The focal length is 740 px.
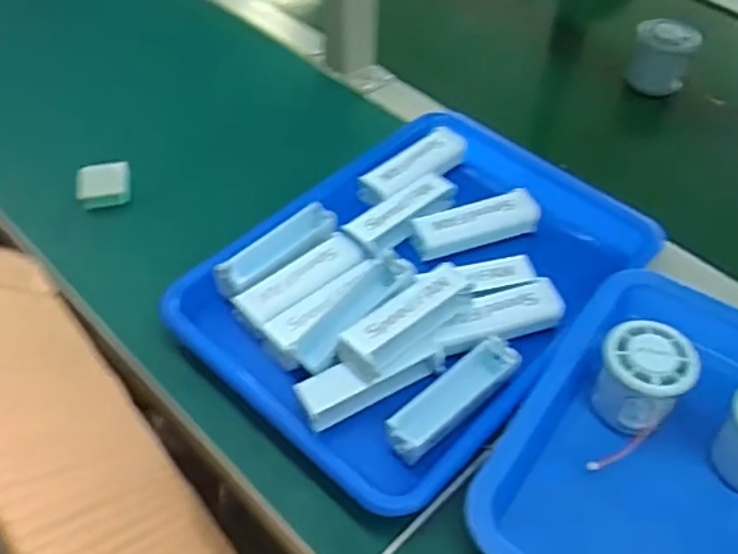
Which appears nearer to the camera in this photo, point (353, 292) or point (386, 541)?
point (386, 541)

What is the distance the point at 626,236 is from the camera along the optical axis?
1.942ft

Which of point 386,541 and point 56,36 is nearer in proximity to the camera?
point 386,541

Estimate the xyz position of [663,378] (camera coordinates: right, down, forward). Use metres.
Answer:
(0.184, 0.063, 0.459)

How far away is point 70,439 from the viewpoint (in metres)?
0.398

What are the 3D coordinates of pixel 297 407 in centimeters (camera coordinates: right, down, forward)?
(-4.8, 8.8, 50.1)

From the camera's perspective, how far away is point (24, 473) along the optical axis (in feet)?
1.133

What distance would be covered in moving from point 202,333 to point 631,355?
298 mm

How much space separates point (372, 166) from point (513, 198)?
127mm

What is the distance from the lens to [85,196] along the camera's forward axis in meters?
0.643

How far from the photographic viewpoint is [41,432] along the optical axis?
1.246ft

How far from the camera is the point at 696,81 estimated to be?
1.225 m

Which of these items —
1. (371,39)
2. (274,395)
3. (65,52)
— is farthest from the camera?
(65,52)

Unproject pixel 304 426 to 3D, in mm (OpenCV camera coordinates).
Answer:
(-43, 99, 494)

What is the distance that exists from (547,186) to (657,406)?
0.796 ft

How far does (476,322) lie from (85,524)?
0.287 meters

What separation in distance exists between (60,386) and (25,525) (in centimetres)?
11.4

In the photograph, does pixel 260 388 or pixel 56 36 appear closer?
pixel 260 388

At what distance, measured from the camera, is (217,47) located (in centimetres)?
86.3

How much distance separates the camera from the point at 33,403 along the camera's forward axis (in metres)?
0.390

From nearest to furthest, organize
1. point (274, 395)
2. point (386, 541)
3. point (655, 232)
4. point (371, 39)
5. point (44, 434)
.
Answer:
1. point (44, 434)
2. point (386, 541)
3. point (274, 395)
4. point (655, 232)
5. point (371, 39)

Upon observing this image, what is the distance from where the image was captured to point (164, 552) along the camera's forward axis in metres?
0.395

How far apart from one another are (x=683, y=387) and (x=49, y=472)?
0.363m
